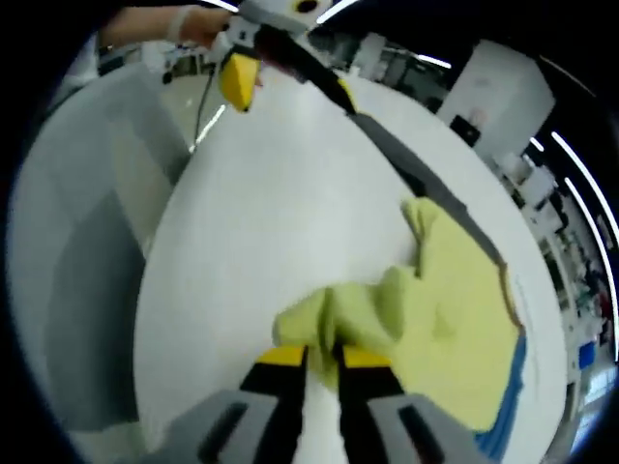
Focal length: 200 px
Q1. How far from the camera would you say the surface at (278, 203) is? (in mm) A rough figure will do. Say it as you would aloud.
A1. one hundred eighty-seven millimetres

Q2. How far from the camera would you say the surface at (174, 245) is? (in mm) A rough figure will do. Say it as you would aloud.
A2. one hundred thirty-six millimetres

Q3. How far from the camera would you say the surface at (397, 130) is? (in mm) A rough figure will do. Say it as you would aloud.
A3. four hundred thirty-four millimetres

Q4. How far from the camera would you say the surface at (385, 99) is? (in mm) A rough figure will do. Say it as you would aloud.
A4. seven hundred twenty-seven millimetres

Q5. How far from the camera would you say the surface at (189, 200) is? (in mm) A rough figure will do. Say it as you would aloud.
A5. one hundred sixty-one millimetres

